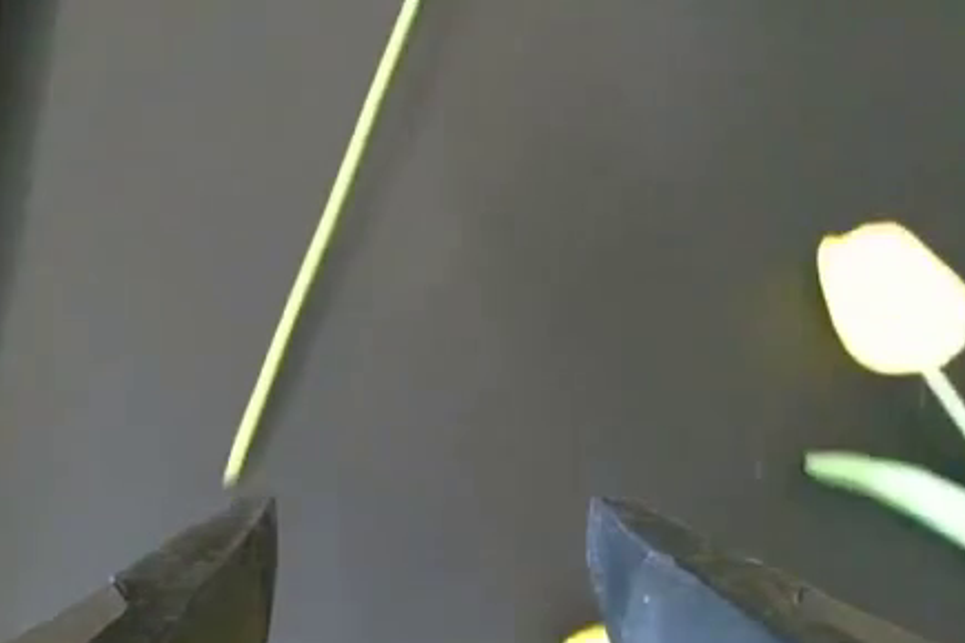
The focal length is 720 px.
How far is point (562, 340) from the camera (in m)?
0.24
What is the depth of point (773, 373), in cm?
23.6
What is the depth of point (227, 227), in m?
0.24
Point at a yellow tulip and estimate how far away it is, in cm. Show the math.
Pixel: (890, 298)
Edge pixels: (873, 222), (923, 374)
Apparent span = sqrt((923 - 873)^2 + (374 - 222)^2) = 160 px
Actual span: about 5.0 cm
Depth = focal length * actual span / apparent span = 720 * 5.0 / 160 = 22.5 cm
